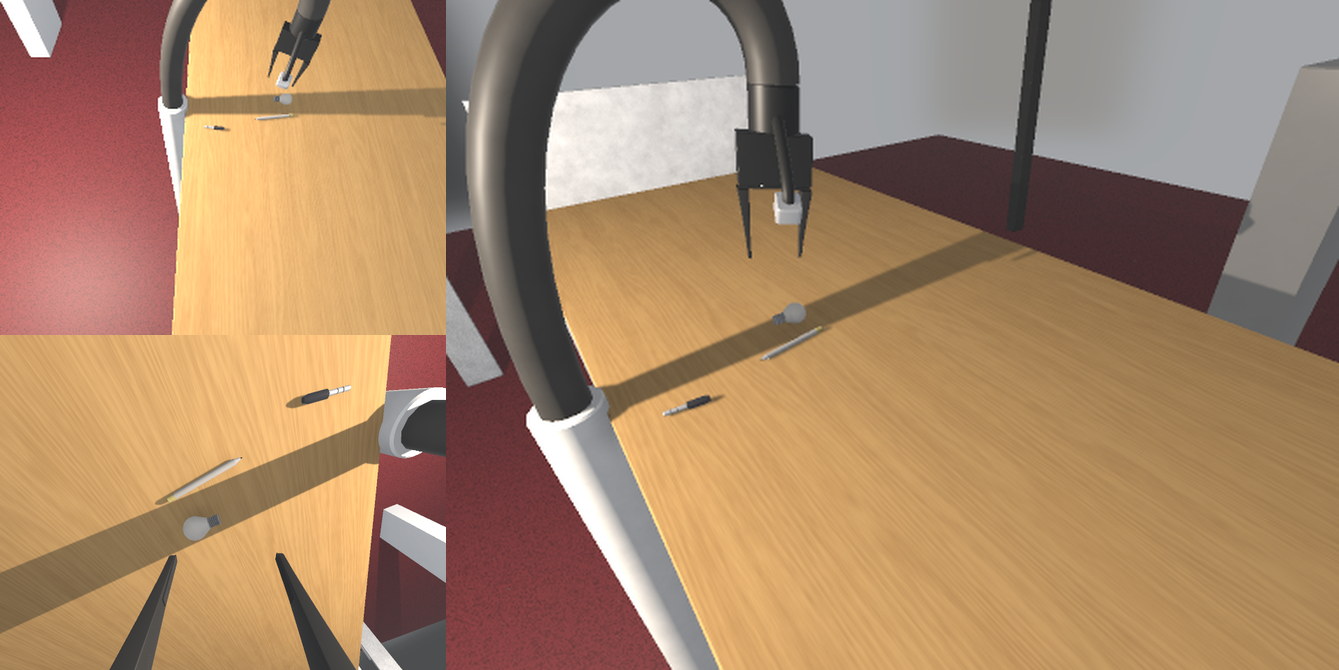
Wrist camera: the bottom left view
### Say whether point (213, 669) sits closer to the lens than the pen seen at (203, 479) does.
nope

### Any idea how far the plug seen at (322, 394) is from the pen seen at (203, 479)?
about 7.0 inches

### For this image, determine the depth of point (403, 370).
about 44.0 inches

### Would the bulb seen at (199, 526) be more than 14 inches from the camera in this shot?
nope

